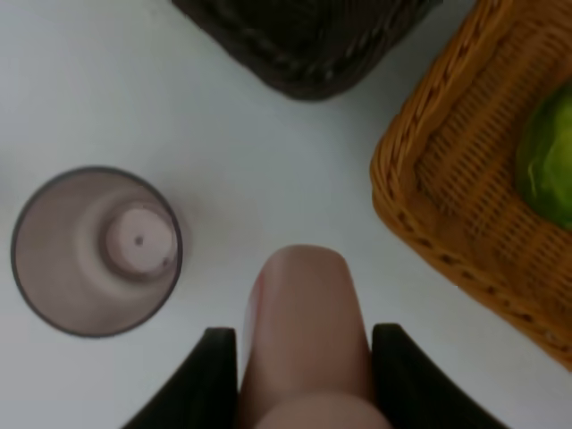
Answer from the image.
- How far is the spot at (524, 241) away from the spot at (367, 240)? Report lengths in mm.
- 100mm
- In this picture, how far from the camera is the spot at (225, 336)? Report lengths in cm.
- 11.4cm
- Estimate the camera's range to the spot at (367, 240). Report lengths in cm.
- 34.6cm
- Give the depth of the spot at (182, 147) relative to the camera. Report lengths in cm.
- 32.7cm
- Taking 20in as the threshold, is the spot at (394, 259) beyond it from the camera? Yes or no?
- no
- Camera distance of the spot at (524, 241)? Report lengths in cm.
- 34.8cm
